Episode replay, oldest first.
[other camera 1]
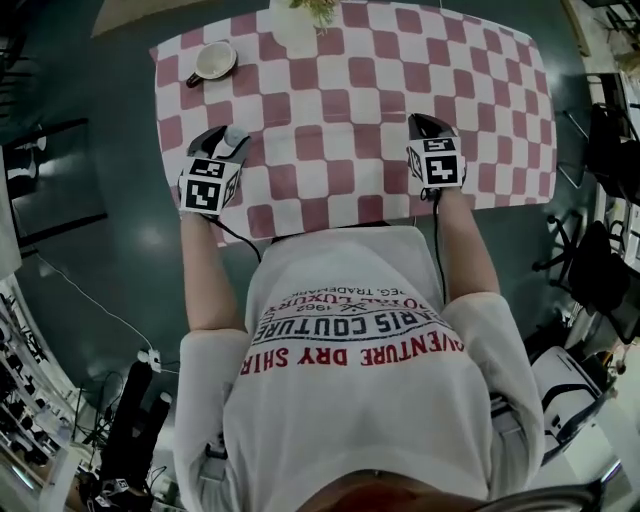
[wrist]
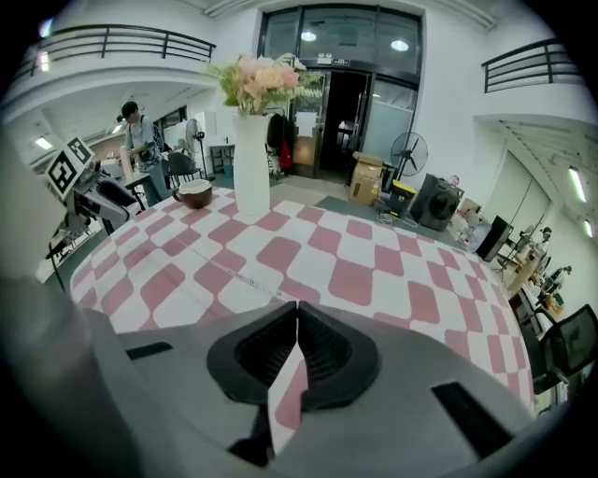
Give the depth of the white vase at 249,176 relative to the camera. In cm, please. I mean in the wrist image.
30.0 cm

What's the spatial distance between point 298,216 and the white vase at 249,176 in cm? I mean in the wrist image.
15.4 cm

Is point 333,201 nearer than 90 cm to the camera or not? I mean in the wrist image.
no

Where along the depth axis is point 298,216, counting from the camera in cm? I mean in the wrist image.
37.0 cm

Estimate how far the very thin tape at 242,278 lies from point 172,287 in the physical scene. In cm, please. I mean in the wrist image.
11.7 cm

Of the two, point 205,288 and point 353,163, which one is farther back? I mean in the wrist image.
point 353,163

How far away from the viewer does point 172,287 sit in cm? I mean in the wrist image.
16.9 cm

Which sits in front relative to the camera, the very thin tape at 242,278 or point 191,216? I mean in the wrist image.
the very thin tape at 242,278

